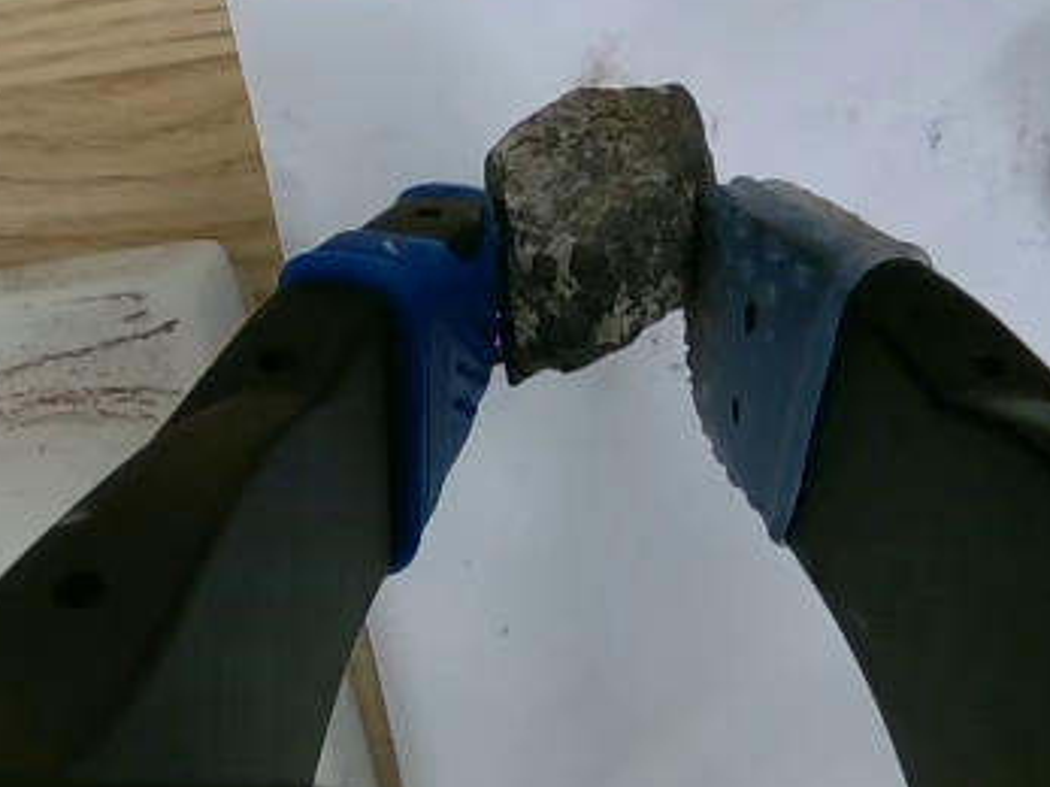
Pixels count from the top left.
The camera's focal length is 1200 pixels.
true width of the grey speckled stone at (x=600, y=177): 0.9 in
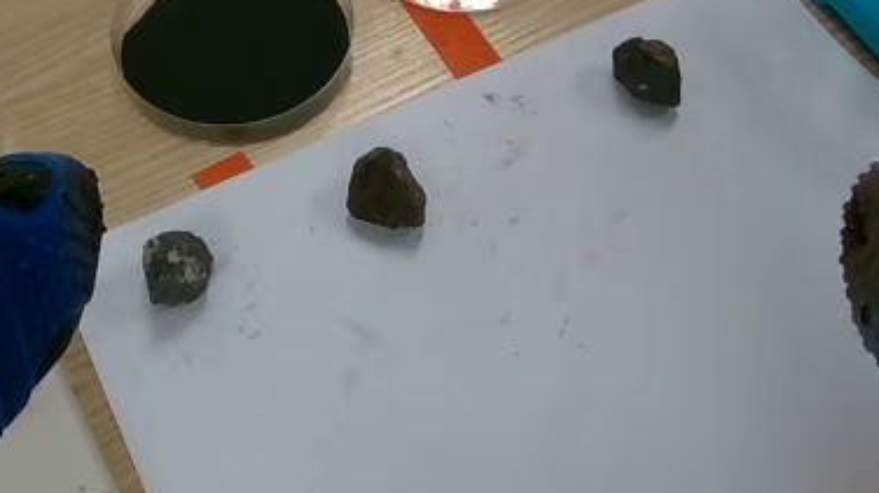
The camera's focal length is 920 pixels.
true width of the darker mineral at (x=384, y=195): 0.9 in
